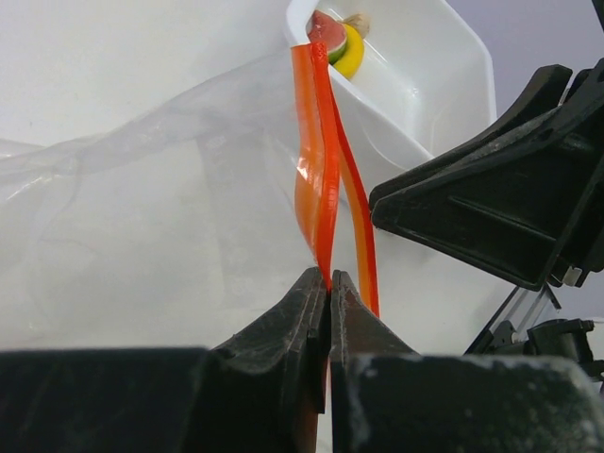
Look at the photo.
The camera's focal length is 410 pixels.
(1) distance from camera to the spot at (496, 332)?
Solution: About 598 mm.
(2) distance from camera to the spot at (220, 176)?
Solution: About 400 mm.
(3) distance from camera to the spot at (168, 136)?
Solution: About 404 mm.
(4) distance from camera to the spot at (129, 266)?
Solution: About 338 mm.
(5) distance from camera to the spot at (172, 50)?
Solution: About 468 mm.
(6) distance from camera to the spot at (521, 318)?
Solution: About 656 mm.
